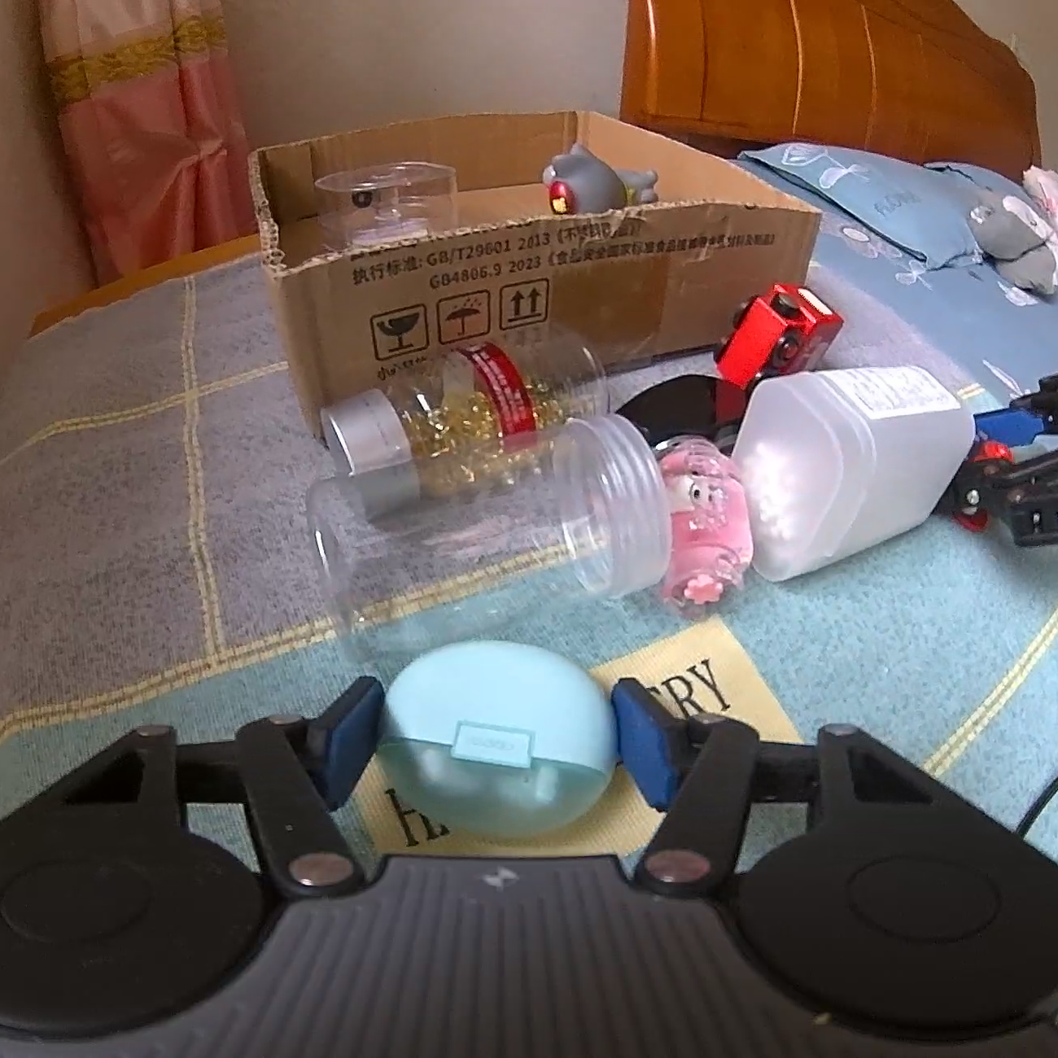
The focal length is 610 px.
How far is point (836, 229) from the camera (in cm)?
73.7
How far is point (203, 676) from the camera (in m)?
0.17
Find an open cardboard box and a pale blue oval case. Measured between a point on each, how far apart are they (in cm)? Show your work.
Open cardboard box: at (548, 269), depth ≈ 20.5 cm
Pale blue oval case: at (499, 692), depth ≈ 13.5 cm
Offset across the image ≈ 13.5 cm
Depth offset = 20.5 - 13.5 = 7.0 cm
Distance = sqrt(offset across the image^2 + depth offset^2) = sqrt(13.5^2 + 7.0^2) = 15.2 cm
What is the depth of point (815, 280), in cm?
34.9
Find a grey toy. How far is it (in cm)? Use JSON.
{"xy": [588, 184], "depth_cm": 27.6}
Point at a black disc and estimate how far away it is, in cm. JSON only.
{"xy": [670, 408], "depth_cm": 21.7}
